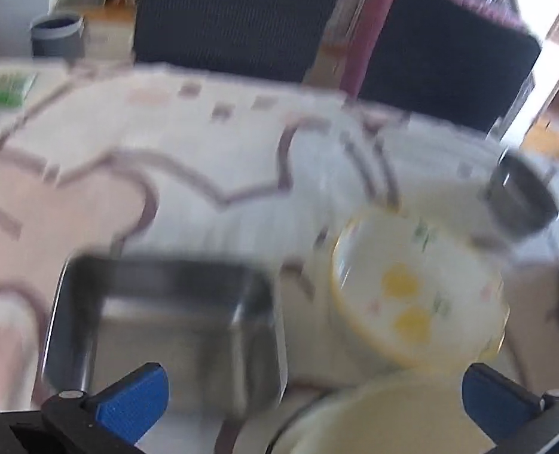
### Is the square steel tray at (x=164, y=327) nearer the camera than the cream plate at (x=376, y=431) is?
No

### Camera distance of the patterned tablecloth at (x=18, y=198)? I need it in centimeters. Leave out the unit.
34.0

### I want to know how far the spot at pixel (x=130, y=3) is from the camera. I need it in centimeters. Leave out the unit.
189.0

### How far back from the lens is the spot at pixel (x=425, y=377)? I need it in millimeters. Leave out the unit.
237

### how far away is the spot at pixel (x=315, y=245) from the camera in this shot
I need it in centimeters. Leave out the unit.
38.1

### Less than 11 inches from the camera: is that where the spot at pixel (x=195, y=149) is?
No

